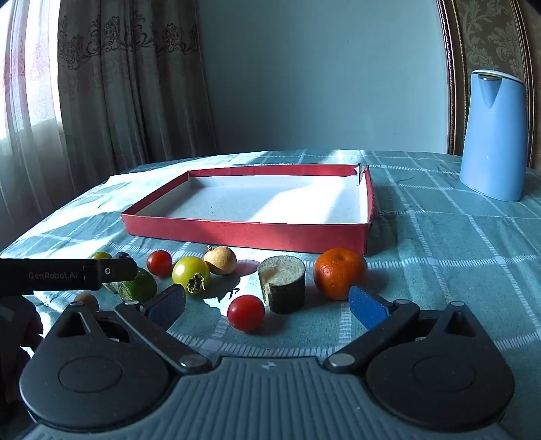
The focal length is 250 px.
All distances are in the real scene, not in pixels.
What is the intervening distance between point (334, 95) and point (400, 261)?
1001mm

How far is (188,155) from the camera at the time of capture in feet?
4.25

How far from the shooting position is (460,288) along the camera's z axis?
168 mm

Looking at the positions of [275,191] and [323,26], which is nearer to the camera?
[275,191]

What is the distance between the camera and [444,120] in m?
0.77

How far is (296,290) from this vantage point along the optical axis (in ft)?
0.58

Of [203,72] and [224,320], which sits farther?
[203,72]

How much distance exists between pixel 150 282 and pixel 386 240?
24.0 centimetres

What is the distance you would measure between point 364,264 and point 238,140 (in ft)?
4.16

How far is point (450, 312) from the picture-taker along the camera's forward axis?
0.07 m

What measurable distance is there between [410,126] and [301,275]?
39.99 inches

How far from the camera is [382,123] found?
94.4 cm

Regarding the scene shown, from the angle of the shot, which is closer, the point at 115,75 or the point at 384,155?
the point at 384,155

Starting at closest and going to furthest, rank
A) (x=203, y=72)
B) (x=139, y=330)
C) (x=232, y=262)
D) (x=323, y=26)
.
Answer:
1. (x=139, y=330)
2. (x=232, y=262)
3. (x=323, y=26)
4. (x=203, y=72)

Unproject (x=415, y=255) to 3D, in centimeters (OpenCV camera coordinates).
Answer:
(14.6, 2.9, 21.8)

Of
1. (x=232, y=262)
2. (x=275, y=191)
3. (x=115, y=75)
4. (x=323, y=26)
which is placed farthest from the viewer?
(x=323, y=26)

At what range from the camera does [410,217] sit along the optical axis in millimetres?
283

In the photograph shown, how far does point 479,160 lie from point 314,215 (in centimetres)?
33.8

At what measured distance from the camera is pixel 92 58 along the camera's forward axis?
2.221ft

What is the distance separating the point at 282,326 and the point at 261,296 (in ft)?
0.13

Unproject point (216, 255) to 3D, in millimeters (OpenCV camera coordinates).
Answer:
(-45, 27, 224)

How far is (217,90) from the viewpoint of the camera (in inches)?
48.96

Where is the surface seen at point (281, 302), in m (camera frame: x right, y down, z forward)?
(0.010, 0.056, 0.179)
